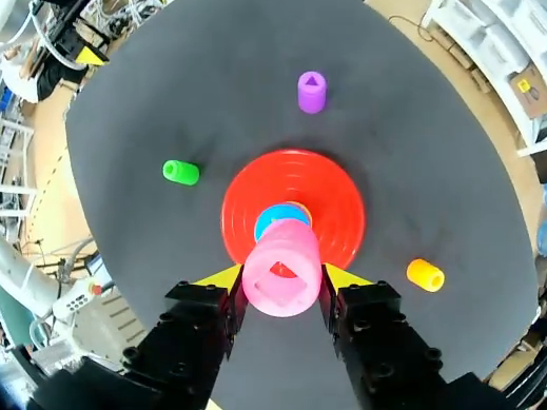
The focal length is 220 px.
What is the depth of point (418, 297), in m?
0.24
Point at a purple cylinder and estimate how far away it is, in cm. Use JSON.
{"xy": [311, 82], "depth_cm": 23.4}
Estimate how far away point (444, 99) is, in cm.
25.9
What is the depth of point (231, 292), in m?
0.09
